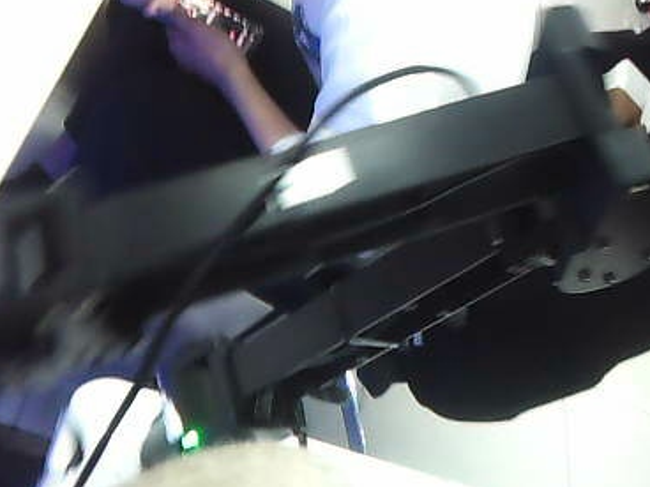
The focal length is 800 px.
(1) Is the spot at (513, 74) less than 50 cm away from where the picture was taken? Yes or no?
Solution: no
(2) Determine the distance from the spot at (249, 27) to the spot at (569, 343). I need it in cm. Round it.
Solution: 62 cm
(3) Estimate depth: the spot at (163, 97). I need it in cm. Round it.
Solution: 110 cm
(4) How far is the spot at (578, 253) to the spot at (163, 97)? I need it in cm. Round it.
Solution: 86 cm
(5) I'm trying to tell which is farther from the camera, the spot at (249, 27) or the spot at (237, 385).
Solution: the spot at (249, 27)
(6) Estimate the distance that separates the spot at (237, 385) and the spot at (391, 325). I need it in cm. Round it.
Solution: 11 cm
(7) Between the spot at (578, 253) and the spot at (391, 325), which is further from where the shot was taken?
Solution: the spot at (391, 325)
